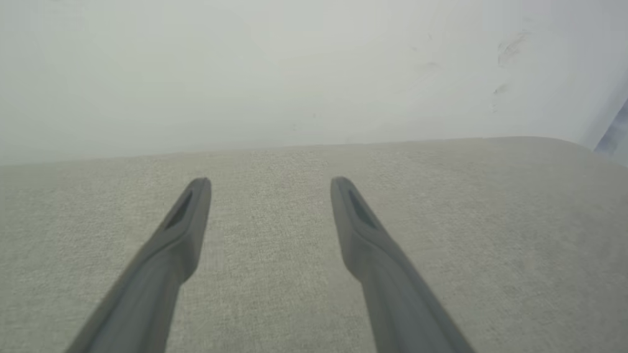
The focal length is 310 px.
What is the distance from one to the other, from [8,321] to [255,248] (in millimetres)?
165

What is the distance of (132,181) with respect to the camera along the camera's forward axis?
0.307 metres

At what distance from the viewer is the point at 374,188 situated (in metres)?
0.337

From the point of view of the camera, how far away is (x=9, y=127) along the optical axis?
433 millimetres

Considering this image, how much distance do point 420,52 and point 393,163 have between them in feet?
1.065

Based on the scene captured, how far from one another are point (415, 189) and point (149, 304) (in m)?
0.316

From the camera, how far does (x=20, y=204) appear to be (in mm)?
255

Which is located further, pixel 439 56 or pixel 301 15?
pixel 439 56

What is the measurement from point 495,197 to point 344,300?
226mm

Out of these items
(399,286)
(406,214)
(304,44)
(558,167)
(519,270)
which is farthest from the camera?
(304,44)

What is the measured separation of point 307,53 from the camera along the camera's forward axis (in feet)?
1.731

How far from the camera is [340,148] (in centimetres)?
42.3

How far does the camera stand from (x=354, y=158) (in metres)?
0.395

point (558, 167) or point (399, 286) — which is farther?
point (558, 167)

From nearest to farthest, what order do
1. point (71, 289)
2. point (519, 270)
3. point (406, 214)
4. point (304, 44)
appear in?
point (71, 289) < point (519, 270) < point (406, 214) < point (304, 44)

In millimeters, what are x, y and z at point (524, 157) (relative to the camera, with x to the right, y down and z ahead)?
(290, -27, 445)

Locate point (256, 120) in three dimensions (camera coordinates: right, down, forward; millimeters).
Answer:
(-109, -107, 565)

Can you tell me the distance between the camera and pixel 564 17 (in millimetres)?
657

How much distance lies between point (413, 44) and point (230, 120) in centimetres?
37.4

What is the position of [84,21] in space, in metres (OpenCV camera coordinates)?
(-0.331, -0.225, 0.392)

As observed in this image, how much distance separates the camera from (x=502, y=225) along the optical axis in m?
0.307

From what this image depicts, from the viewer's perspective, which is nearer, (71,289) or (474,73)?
(71,289)

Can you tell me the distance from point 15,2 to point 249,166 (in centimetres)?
40.2
